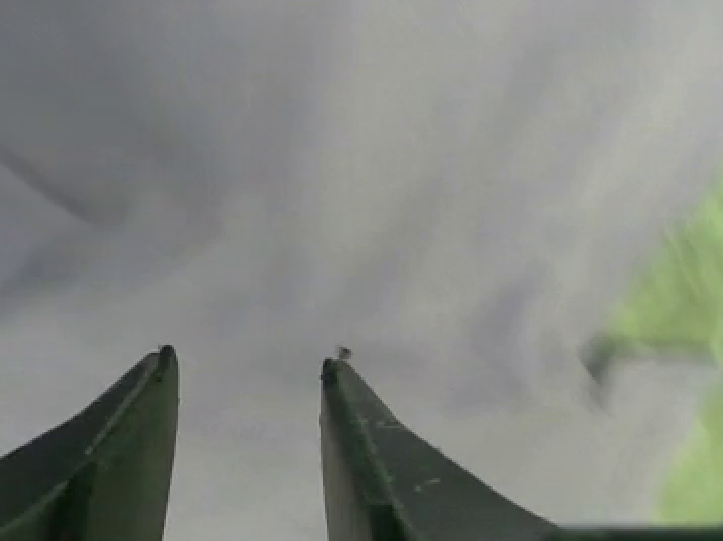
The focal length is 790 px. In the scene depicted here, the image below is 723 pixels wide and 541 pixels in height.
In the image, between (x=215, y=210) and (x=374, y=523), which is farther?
(x=215, y=210)

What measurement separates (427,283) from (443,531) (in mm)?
151

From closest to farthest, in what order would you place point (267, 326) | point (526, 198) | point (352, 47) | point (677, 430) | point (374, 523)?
point (374, 523), point (352, 47), point (267, 326), point (526, 198), point (677, 430)

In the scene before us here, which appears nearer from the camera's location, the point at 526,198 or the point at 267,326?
the point at 267,326

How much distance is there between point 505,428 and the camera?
26.2 centimetres

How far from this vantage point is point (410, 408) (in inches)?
9.43

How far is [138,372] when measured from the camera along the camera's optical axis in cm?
13.0

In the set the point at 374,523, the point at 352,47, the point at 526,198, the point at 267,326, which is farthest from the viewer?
the point at 526,198

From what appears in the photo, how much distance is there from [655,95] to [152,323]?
0.152 meters

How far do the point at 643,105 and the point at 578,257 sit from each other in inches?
1.83

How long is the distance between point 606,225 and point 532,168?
3.7 centimetres

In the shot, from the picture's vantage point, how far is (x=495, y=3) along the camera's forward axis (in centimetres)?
19.5

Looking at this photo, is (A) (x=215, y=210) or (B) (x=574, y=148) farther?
(B) (x=574, y=148)

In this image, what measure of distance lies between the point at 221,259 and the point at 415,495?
4.59 inches

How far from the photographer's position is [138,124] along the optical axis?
0.168 metres

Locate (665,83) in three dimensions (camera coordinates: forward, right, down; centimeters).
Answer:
(23.0, 8.4, -5.2)

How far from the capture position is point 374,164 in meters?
0.199

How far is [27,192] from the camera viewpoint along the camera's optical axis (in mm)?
163

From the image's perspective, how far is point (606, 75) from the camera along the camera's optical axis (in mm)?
220

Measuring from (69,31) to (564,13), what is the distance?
0.400 feet

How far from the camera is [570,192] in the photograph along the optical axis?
23.1 cm

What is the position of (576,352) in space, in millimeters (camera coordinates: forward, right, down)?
(261, 68, 26)

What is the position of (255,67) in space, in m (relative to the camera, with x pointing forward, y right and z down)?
(0.175, -0.024, -0.045)
